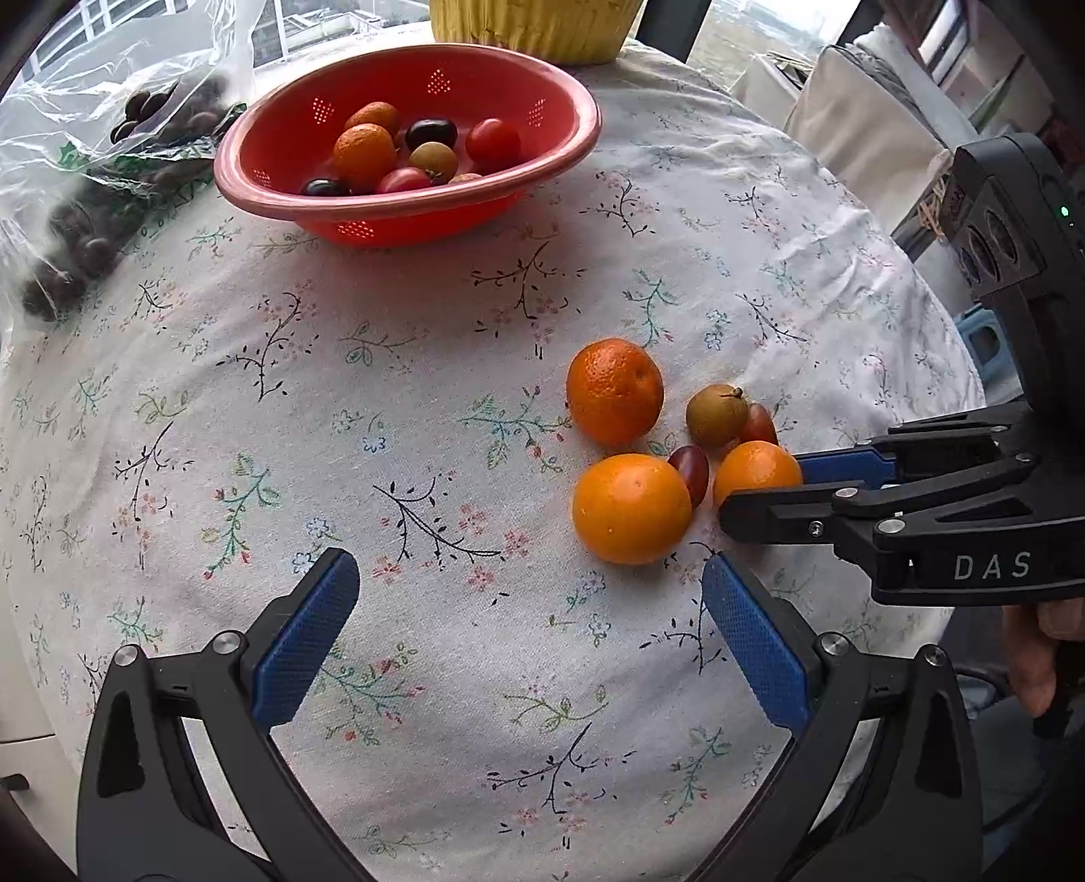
Input: Were this image turned on its side clockwise, would the smooth orange seen at 630,503 be shown below or above the red colander?
Output: below
Input: If a reach ended at the smooth orange seen at 630,503 instead of the red colander, which way must the arm go to fix it, left or right?
Output: left
Input: Using the usual image convention with the origin at the top-left corner, which has a smaller row index: the red colander or the smooth orange seen at 630,503?
Output: the red colander
